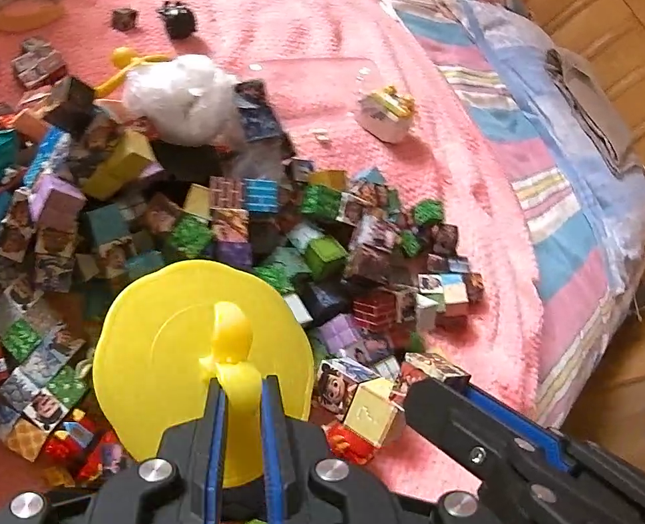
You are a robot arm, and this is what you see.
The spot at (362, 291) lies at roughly 275 millimetres from the camera.
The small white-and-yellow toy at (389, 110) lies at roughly 415 millimetres from the camera.
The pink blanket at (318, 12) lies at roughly 511 millimetres from the camera.
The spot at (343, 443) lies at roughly 234 millimetres from the camera.
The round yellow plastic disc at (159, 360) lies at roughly 114 millimetres from the camera.
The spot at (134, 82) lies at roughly 231 millimetres from the camera.
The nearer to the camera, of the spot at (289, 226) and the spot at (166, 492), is the spot at (166, 492).
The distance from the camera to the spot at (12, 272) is 200 millimetres.
